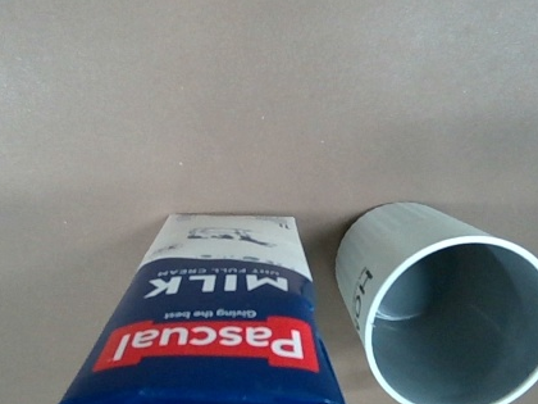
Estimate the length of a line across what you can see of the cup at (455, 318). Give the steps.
Actual size ≈ 11.8 cm
Edges: (356, 219), (527, 390)
Size in the image = √((527 − 356)² + (390 − 219)²) = 242 px
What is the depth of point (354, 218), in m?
0.294
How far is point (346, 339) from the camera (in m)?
0.312
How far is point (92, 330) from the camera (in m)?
0.315
